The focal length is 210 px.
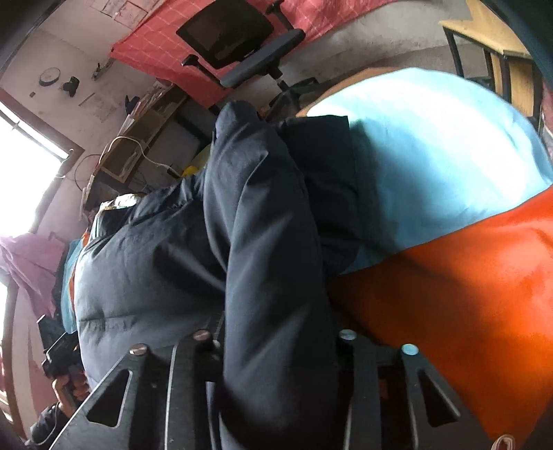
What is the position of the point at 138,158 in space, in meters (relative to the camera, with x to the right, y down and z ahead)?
(-0.642, -0.386, 0.812)

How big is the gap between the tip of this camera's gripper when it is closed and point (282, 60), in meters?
1.631

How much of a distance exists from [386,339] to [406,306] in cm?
2.5

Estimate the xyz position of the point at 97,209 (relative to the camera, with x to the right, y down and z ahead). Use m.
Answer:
(-0.883, -0.150, 0.788)

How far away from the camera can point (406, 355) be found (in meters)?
0.062

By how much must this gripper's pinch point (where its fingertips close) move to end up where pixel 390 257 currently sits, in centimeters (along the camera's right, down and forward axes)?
(8.6, -2.3, 1.5)

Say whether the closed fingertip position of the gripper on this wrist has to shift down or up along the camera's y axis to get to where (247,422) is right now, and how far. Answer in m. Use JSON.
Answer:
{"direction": "down", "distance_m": 0.019}

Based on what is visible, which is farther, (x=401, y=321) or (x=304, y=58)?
(x=304, y=58)

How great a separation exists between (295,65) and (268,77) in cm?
21.8

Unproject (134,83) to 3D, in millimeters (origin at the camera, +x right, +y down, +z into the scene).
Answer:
(-1113, -1237, 1075)

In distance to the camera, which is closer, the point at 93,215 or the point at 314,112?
the point at 314,112

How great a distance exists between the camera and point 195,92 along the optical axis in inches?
47.94

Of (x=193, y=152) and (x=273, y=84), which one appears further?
(x=193, y=152)

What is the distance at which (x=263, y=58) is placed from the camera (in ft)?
2.288

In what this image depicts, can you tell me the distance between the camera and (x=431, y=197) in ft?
0.409

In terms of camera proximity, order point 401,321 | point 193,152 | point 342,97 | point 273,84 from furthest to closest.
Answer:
point 193,152 > point 273,84 > point 342,97 > point 401,321

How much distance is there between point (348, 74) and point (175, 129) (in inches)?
55.47

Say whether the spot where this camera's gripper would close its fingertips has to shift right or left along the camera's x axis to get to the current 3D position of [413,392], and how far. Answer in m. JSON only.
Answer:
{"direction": "right", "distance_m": 0.044}

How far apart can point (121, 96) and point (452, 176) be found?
1.908 metres

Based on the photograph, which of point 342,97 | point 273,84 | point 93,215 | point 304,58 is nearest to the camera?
point 342,97

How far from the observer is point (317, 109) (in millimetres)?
210

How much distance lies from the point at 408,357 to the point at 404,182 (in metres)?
0.131

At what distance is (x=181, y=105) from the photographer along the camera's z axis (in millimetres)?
1131

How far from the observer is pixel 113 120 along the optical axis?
39.45 inches

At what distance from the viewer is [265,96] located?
1389 millimetres

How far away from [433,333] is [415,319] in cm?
1.6

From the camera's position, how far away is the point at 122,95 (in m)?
1.043
